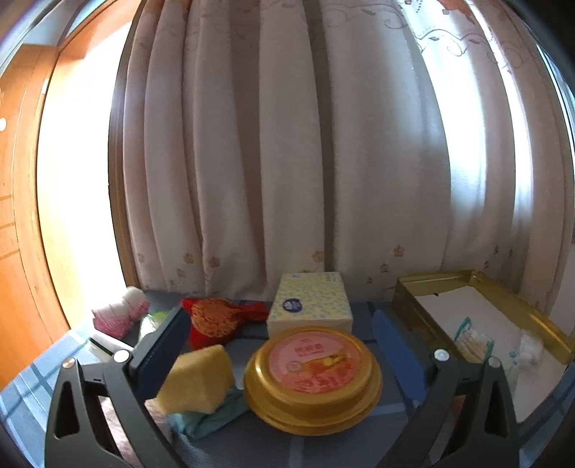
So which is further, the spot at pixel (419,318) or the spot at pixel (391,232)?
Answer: The spot at pixel (391,232)
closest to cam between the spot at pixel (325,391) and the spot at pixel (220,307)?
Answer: The spot at pixel (325,391)
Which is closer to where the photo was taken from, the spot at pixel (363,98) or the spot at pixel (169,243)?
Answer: The spot at pixel (363,98)
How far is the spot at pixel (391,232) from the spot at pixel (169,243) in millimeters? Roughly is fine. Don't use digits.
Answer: Three hundred sixty-three millimetres
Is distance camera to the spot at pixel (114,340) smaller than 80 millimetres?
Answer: No
